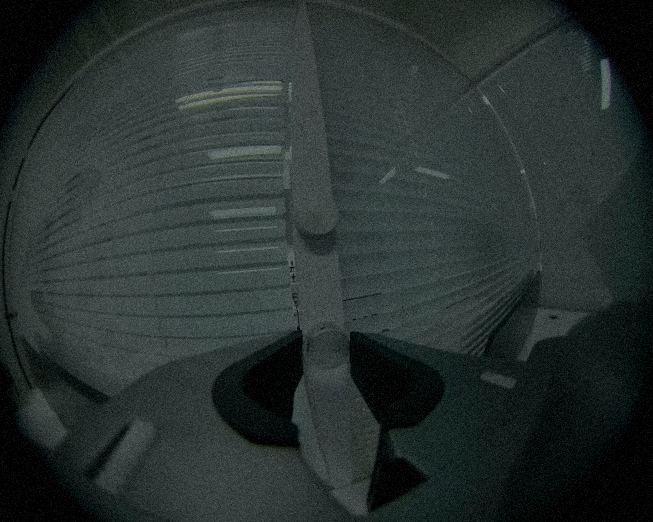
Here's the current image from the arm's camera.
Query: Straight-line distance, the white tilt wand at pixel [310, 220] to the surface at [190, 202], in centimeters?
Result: 10.9
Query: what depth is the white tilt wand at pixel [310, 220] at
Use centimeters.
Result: 10.4
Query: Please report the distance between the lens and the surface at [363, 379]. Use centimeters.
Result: 8.2
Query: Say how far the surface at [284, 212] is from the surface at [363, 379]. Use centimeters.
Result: 14.0
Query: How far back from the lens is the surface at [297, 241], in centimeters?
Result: 11.3
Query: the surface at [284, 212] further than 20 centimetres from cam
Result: no
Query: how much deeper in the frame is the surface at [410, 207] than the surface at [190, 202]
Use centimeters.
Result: 6.1
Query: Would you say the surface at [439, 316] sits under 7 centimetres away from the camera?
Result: no
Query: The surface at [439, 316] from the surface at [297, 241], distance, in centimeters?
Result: 20.0
